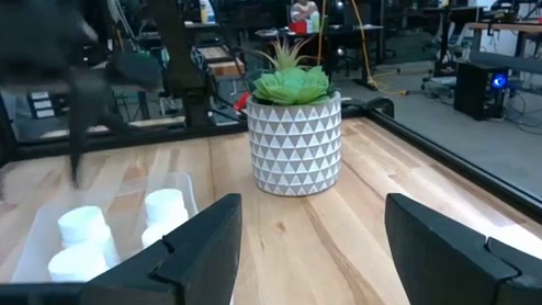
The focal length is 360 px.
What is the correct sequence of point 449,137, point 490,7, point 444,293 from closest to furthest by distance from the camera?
point 444,293 < point 449,137 < point 490,7

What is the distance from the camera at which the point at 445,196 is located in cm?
45.5

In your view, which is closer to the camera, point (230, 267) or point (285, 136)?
point (230, 267)

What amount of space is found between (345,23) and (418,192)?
381.3 cm

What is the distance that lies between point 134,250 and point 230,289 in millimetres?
346

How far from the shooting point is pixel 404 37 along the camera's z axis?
4299 millimetres

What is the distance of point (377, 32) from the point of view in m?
4.162

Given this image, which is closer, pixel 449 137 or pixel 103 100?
pixel 103 100

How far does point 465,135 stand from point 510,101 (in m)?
1.003

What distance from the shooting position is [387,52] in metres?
4.356

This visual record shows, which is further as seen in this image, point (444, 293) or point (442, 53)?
point (442, 53)

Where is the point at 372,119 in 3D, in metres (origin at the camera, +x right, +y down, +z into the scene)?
(0.225, -0.074, 0.781)

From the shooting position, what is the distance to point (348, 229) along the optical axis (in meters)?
0.405

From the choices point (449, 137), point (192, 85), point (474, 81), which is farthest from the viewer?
point (474, 81)

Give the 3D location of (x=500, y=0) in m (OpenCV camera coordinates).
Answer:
(2.234, -1.477, 3.334)

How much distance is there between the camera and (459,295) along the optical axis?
0.224 feet

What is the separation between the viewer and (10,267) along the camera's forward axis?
39.2 centimetres

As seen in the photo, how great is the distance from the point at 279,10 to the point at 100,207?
3798 millimetres

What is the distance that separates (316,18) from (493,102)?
179.5 cm

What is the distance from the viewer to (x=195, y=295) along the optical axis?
0.217 ft

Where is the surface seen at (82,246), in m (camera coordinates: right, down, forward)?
(-0.146, 0.073, 0.283)

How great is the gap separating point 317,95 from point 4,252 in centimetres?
40.9

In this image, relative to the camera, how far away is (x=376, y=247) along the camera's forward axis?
37.1 cm
